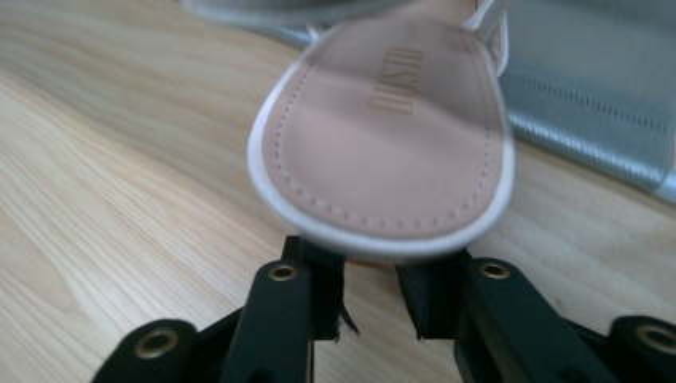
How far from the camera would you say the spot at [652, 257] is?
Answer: 12.4 centimeters.
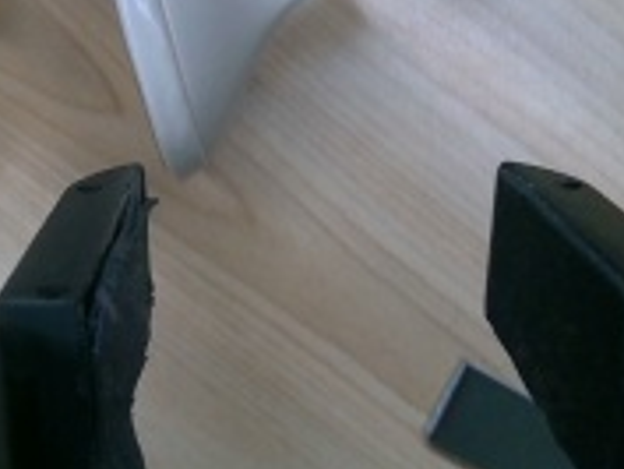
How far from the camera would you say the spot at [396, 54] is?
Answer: 18.6 centimeters.
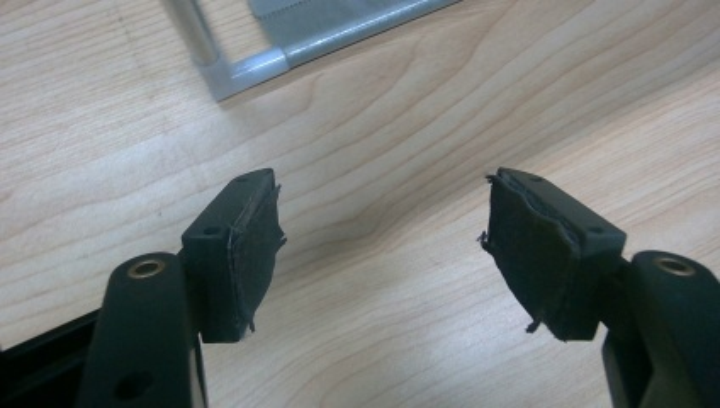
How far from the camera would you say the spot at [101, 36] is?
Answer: 16.4 centimeters.
